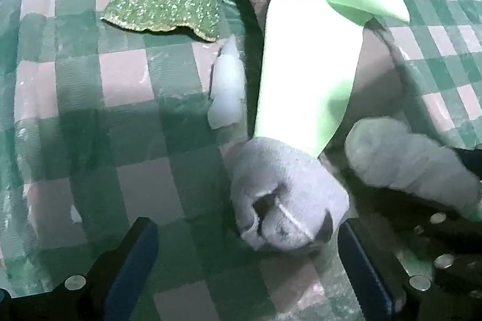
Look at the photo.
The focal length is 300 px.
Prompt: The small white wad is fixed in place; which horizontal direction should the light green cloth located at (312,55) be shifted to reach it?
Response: left

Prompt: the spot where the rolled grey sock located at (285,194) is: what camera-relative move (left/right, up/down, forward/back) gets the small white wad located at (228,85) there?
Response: 0.03 m right, 0.06 m down, 0.04 m back

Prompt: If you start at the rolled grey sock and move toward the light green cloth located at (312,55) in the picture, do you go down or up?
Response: up

